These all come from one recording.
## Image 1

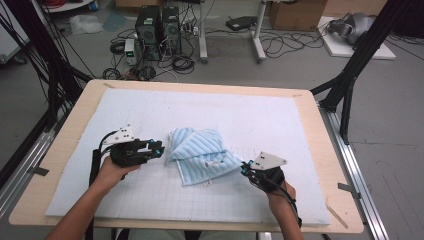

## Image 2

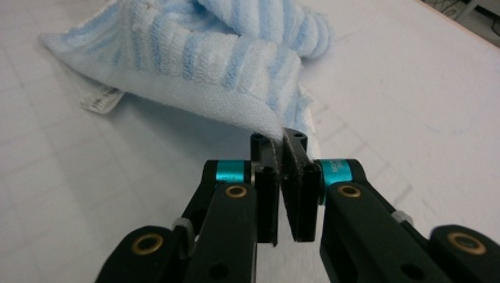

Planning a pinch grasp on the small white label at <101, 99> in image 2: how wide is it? That'd be about 0.022 m.
